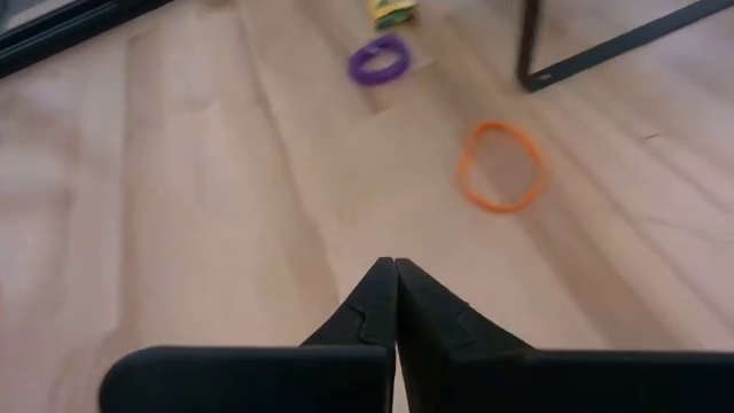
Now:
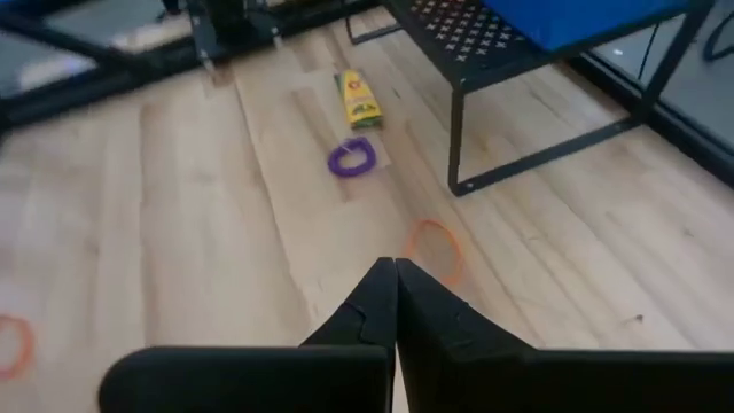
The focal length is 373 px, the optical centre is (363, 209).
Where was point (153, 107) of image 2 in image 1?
[141, 36]
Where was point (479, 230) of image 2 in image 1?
[567, 131]
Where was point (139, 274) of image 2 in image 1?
[117, 220]
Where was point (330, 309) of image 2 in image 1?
[359, 248]
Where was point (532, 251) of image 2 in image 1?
[654, 153]
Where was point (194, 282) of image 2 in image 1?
[182, 225]
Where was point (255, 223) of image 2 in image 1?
[257, 149]
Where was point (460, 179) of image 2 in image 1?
[532, 70]
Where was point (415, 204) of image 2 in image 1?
[469, 108]
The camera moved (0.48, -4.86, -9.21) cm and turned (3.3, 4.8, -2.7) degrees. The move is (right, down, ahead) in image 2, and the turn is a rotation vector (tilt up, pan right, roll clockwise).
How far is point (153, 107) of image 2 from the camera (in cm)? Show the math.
In image 1: (141, 36)
Lens distortion: small
Corrected for the turn = (141, 36) rotated by (-3.3, -4.8, 2.7) degrees = (111, 42)
Shift in y = 42 − 107 = -65 px
Pixels from centre = 42 − 209 = -167 px
Depth = (focal length × move down − pixels from centre × move ahead) ÷ shift = (373 × (-4.86) − (-167) × (-9.21)) ÷ (-65) = (-1812.78 − 1538.07) ÷ (-65) = -3350.85 ÷ (-65) = 51.6 cm
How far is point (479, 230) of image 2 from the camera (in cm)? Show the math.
In image 1: (567, 131)
Lens distortion: small
Corrected for the turn = (567, 131) rotated by (-3.3, -4.8, 2.7) degrees = (529, 164)
Shift in y = 164 − 230 = -66 px
Pixels from centre = 164 − 209 = -45 px
Depth = (focal length × move down − pixels from centre × move ahead) ÷ shift = (373 × (-4.86) − (-45) × (-9.21)) ÷ (-66) = (-1812.78 − 414.45) ÷ (-66) = -2227.23 ÷ (-66) = 33.7 cm
